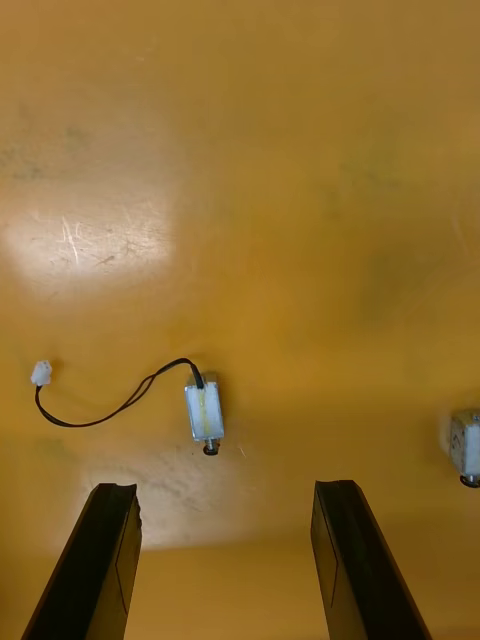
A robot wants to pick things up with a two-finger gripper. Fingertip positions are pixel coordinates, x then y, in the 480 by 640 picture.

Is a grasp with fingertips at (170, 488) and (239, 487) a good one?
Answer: No

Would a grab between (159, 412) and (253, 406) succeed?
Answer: Yes

